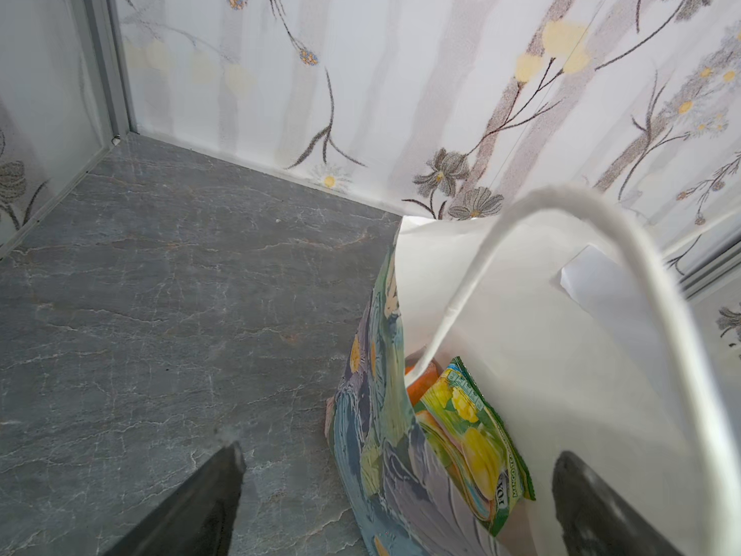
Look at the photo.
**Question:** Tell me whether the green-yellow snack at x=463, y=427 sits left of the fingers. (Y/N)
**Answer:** N.

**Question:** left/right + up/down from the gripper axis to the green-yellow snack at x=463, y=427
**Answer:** 5.8 cm to the right, then 15.6 cm down.

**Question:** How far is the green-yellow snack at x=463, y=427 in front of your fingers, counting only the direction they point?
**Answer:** About 14.3 cm.

